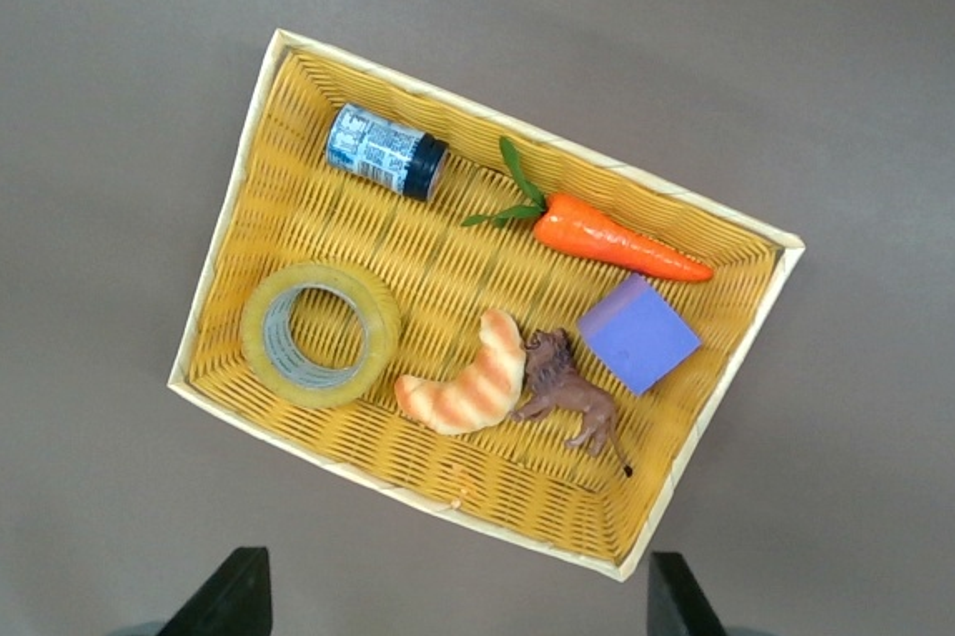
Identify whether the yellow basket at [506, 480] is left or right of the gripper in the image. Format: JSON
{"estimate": "right"}
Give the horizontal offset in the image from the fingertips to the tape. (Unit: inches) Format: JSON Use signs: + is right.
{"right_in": -5.6}
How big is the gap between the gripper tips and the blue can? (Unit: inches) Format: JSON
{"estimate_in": 13.8}
